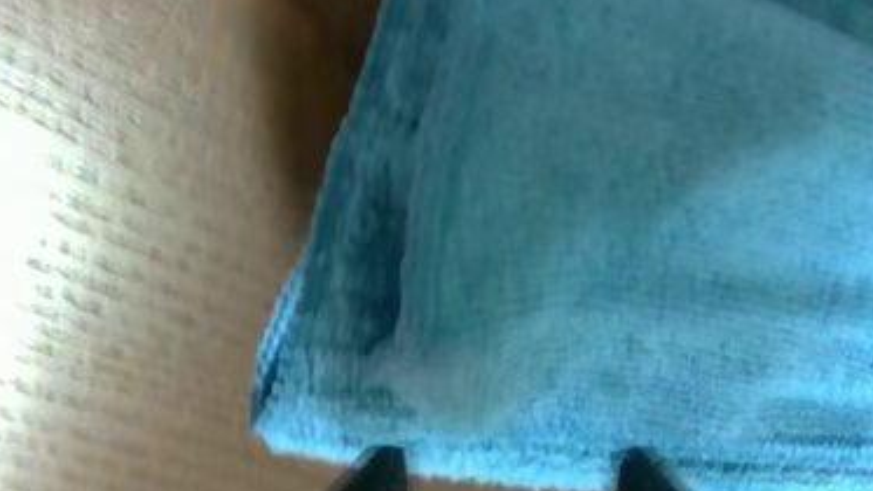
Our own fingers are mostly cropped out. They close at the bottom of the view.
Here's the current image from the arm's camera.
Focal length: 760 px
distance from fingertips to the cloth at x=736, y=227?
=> 7.0 cm
